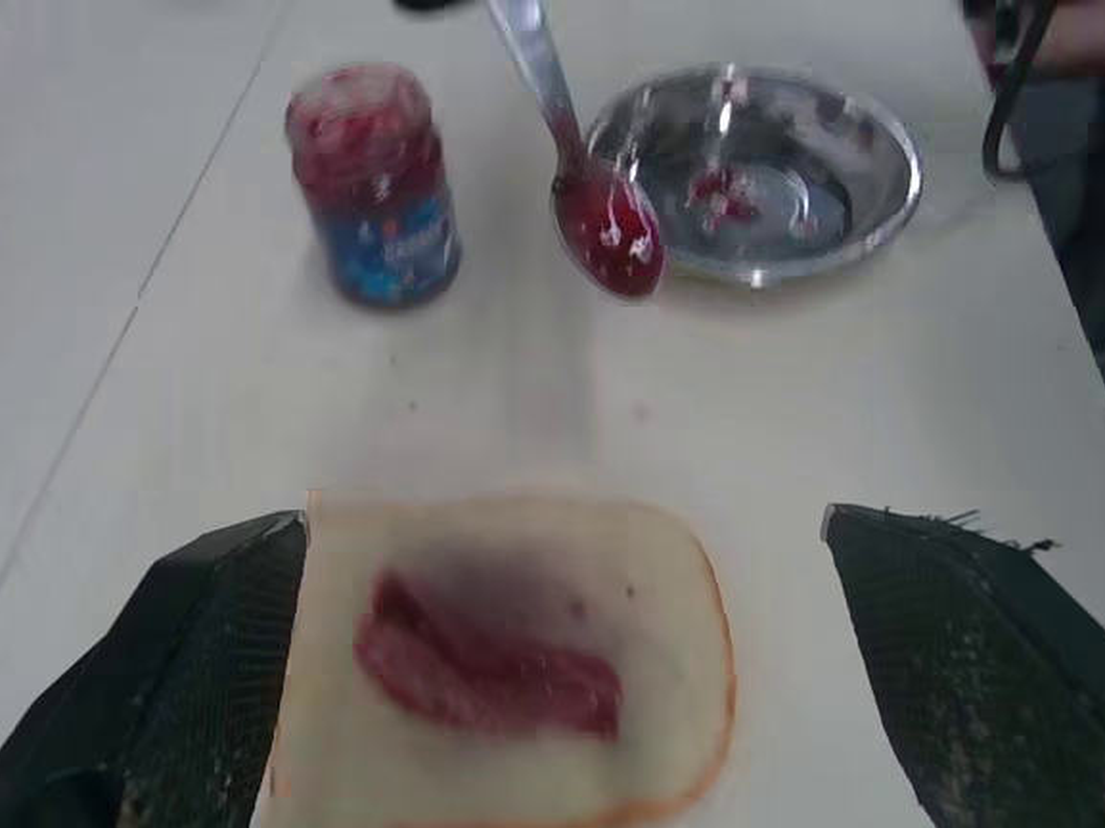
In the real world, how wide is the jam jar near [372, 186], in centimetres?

5 cm, roughly.

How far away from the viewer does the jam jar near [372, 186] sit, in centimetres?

27 cm, roughly.

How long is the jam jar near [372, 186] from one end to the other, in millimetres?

Roughly 91 mm.

